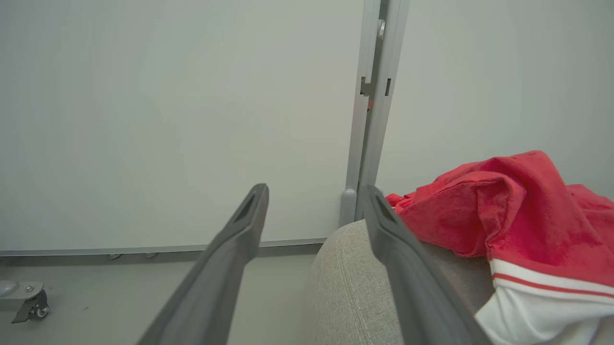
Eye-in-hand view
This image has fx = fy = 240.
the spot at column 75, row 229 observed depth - 23.3in
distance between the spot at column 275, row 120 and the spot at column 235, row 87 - 4.0in
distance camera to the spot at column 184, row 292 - 2.4in
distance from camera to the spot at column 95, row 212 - 22.6in
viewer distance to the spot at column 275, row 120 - 20.3in
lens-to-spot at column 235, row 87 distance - 18.8in
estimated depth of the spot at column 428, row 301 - 2.3in
